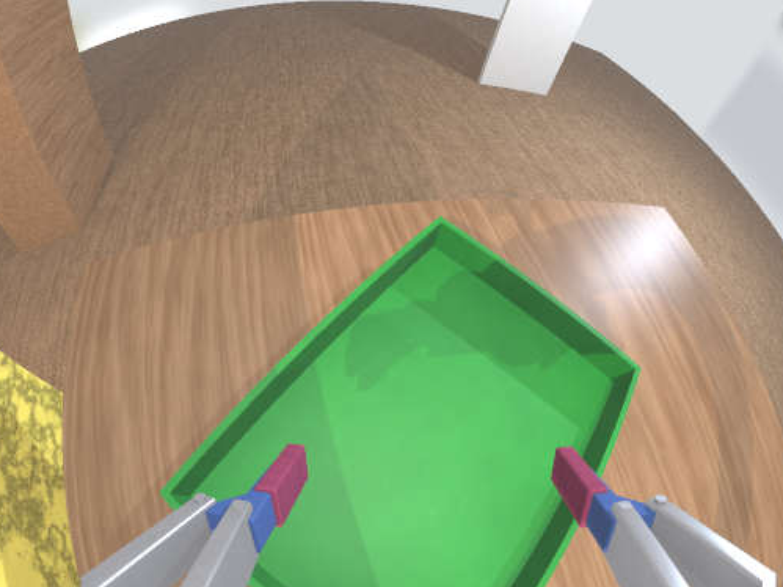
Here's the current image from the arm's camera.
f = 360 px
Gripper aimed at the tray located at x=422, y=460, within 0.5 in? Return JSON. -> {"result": false}
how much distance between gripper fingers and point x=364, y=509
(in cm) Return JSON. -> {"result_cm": 7.5}
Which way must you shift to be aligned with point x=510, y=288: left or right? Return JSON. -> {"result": "right"}
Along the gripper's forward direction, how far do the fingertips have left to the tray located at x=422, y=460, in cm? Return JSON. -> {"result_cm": 6.3}
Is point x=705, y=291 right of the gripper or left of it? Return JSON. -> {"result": "right"}
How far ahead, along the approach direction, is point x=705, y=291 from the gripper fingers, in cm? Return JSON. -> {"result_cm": 24.1}
